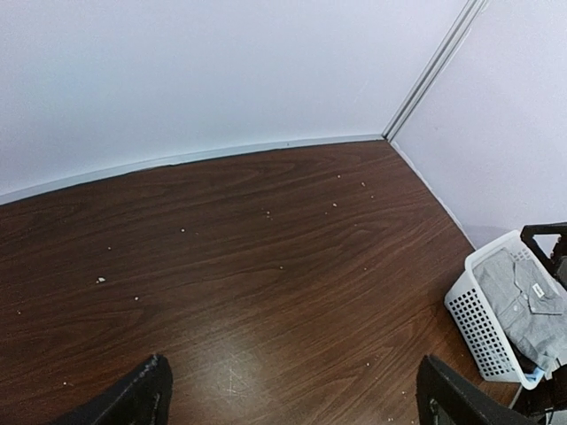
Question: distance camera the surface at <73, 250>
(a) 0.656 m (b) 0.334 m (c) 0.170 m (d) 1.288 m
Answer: (b) 0.334 m

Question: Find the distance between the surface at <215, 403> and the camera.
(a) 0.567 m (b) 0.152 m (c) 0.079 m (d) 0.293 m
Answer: (d) 0.293 m

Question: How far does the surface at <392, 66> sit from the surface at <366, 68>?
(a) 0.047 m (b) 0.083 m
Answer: (b) 0.083 m

